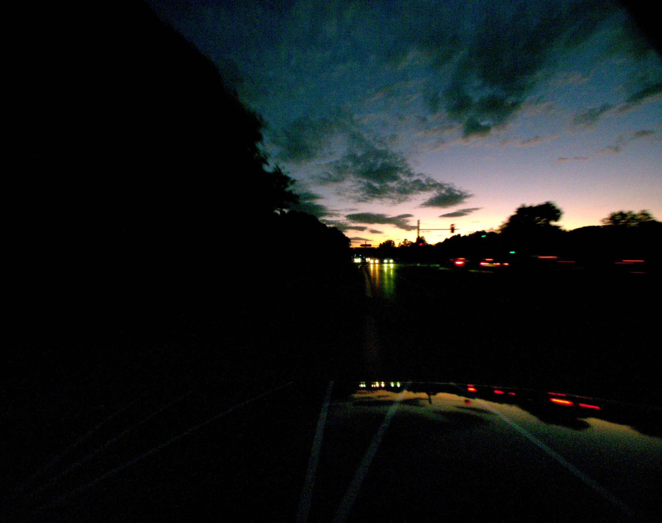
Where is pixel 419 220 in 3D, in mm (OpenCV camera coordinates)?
(13452, -6688, 35772)

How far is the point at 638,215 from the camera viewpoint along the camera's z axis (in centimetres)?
4896

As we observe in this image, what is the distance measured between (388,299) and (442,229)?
30949 millimetres

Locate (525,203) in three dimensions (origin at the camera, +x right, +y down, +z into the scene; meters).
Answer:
(34.98, -10.87, 42.06)

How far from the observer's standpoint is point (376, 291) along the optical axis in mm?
11256

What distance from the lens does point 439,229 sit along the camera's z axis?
3554 centimetres

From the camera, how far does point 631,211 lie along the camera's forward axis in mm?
50257

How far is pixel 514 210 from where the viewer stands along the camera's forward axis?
2023 inches

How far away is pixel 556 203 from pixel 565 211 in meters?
2.14

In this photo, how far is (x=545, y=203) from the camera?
132ft

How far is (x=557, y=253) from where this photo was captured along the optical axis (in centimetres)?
4246

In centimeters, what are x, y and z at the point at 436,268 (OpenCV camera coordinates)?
(1222, 50, 2718)

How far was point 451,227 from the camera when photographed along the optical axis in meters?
35.0

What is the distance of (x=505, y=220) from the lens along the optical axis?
54.3 metres
